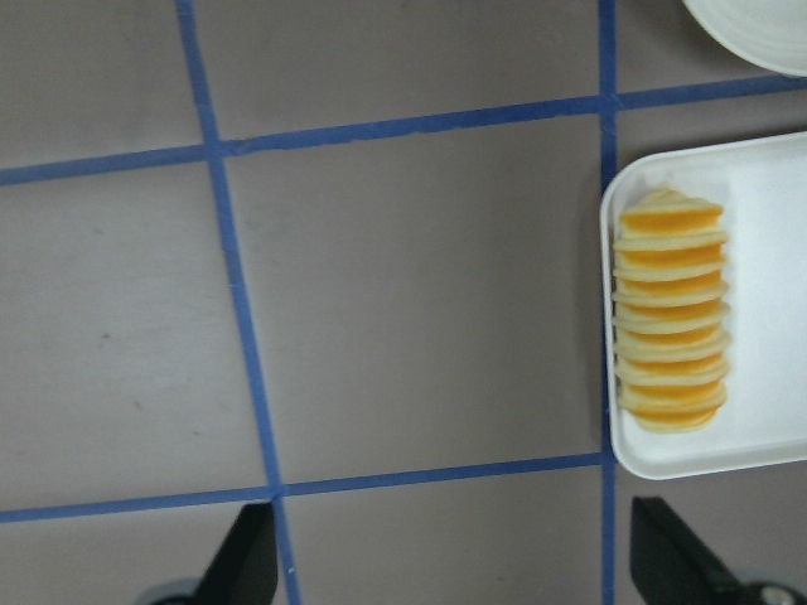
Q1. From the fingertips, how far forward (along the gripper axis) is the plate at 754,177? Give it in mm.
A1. 211 mm

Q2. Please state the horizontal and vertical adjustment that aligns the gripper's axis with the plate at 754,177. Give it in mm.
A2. Right: 200 mm / up: 112 mm

